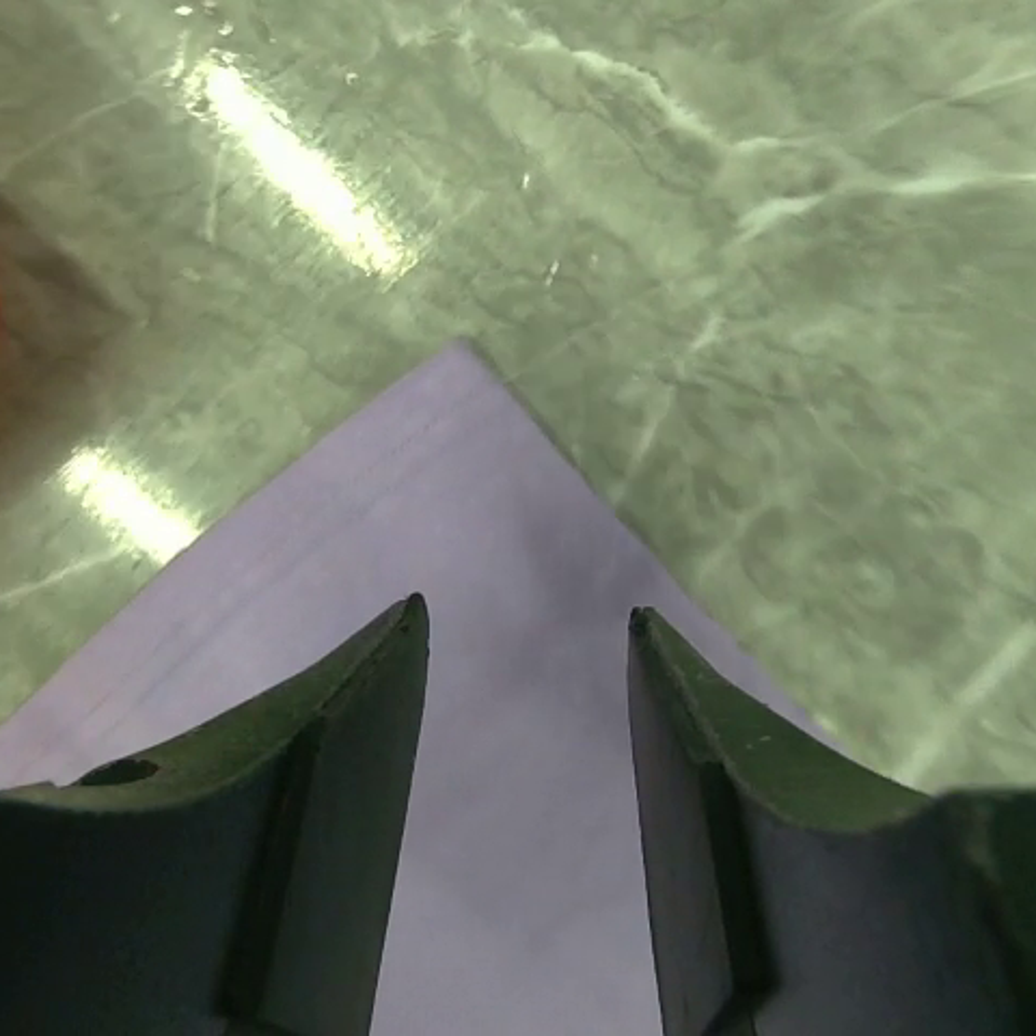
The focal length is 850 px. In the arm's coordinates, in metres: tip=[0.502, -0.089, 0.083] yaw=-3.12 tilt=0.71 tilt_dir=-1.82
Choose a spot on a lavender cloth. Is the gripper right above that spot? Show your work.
Lavender cloth: at (437, 495)
Where the gripper would land: (481, 545)
Offset right in the picture ≈ -0.011 m
Offset up in the picture ≈ 0.013 m
Picture right, in the arm's axes = (cos(yaw), sin(yaw)) = (cos(-3.12), sin(-3.12)) = (-1.000, -0.022)
Picture up, in the arm's axes = (-sin(yaw), cos(yaw)) = (0.022, -1.000)
Move = offset right × picture right + offset up × picture up = -0.011 × (-1.000, -0.022) + 0.013 × (0.022, -1.000) = (0.011, -0.013) m
New position = tip + move = (0.502, -0.089) + (0.011, -0.013) = (0.513, -0.102) m
Distance to move = √(0.011² + (-0.013)²) = 0.017 m
Lined up (within 0.02 m)? 0.017 < 0.02, so yes
